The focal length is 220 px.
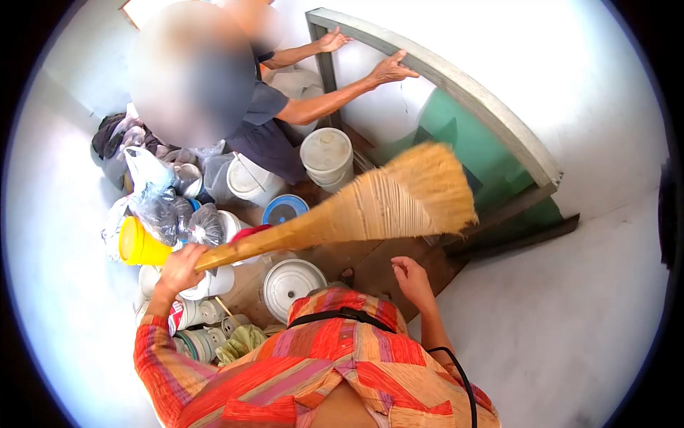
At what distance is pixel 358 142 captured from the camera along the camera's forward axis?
154.5 centimetres

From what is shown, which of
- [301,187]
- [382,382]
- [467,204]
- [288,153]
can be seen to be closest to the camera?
[382,382]

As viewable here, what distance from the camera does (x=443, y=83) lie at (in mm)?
426

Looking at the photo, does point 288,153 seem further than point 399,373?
Yes

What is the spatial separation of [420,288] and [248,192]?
1122mm

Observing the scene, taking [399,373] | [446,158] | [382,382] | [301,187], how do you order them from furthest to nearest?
1. [301,187]
2. [446,158]
3. [399,373]
4. [382,382]

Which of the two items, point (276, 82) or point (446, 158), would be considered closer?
point (446, 158)

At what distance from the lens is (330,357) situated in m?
0.230

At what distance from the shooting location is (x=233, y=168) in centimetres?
125.4

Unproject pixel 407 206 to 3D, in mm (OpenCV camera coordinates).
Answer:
(147, -18, 474)

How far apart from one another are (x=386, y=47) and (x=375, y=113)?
626mm

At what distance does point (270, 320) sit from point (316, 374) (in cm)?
127.2

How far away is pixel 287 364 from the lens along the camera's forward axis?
207mm

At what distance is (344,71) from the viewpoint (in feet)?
3.433

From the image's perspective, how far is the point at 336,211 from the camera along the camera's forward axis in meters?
0.436

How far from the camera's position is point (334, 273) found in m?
1.413

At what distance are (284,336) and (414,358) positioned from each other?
0.175 metres

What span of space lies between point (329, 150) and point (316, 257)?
2.219 ft

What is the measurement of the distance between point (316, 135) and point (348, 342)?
3.788 ft

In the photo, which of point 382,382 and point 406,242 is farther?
point 406,242

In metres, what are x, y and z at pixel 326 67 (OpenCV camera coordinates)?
(-0.074, -0.705, 0.877)

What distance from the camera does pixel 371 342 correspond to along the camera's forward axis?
0.275 metres

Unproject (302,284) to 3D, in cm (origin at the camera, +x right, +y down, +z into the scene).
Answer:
(-21.0, 38.0, 113.5)
